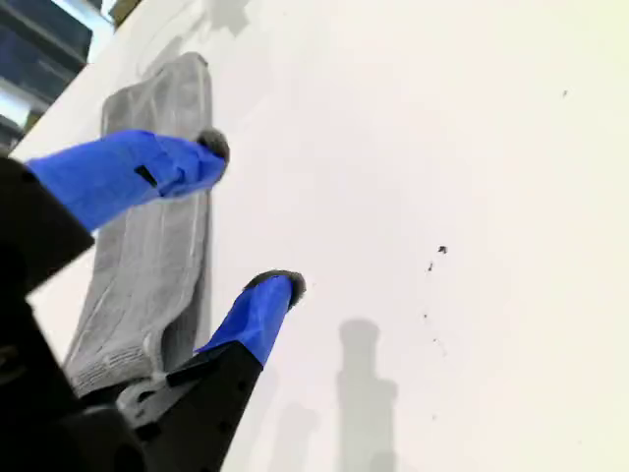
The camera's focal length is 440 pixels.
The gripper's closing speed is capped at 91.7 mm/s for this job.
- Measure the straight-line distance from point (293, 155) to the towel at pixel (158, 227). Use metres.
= 0.110
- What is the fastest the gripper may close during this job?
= It may close at no more than 91.7 mm/s.
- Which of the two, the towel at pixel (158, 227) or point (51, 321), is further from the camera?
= point (51, 321)
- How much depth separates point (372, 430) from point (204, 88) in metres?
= 0.151
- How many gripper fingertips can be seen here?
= Two fingertips
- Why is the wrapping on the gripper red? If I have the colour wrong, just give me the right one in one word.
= Blue
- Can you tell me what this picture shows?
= A black gripper with blue-wrapped fingers is held over a white surface with a grey piece of cloth lying on it and a few small dark specks.
